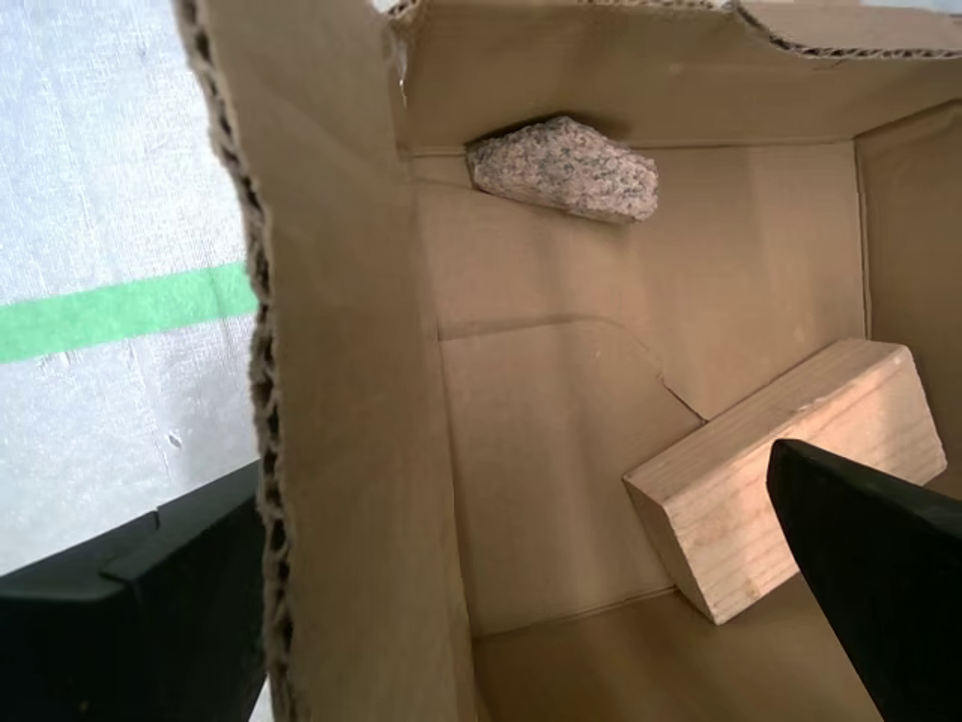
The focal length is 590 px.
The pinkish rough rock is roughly 0.032 m across.
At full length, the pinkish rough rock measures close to 0.067 m.
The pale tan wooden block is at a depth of 0.232 m.
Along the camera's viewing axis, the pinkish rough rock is 0.205 m out.
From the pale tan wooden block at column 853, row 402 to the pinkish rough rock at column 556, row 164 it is 0.149 m.
